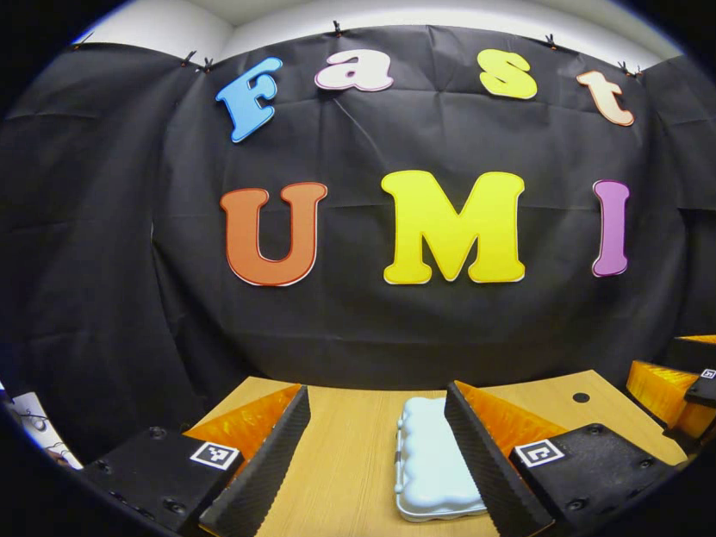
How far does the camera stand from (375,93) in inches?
23.33

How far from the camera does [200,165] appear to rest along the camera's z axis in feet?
2.238

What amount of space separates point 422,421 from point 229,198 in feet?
2.499

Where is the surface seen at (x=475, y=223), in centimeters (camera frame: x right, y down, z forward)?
(26.6, -11.8, 58.3)

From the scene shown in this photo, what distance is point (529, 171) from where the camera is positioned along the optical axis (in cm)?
54.4

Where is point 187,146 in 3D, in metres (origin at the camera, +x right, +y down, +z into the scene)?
(-0.537, -0.433, 0.666)

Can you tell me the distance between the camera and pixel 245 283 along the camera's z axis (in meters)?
0.710

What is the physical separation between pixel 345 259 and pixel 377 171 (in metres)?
0.246

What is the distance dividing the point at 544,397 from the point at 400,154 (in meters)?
0.800

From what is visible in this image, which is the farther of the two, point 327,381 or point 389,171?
point 327,381

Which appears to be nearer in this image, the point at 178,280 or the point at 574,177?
the point at 574,177

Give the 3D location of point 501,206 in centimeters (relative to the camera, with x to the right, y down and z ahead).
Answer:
(33.0, -16.7, 56.6)

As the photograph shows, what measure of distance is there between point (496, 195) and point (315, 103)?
0.544 meters

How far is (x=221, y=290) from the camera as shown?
71.9 centimetres

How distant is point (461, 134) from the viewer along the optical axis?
22.37 inches

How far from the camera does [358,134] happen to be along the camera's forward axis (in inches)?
24.15

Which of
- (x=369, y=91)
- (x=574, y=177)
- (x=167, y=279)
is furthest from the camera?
(x=167, y=279)

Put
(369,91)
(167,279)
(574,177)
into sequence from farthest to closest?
(167,279) > (369,91) > (574,177)

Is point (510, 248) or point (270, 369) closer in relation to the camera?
point (510, 248)

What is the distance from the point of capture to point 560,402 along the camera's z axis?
50.0 cm

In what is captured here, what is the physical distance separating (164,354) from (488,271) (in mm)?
963

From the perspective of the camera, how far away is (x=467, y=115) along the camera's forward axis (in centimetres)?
55.8

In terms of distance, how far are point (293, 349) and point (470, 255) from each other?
1.745 feet
